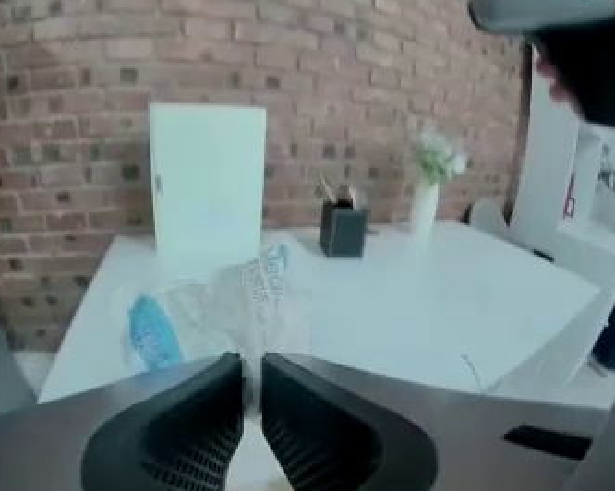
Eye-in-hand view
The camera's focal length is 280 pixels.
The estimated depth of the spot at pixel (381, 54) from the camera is 29.8 in.
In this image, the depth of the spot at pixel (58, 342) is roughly 24.5 in.
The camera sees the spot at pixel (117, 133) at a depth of 20.5 in.
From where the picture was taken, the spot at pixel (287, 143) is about 28.8 in away.
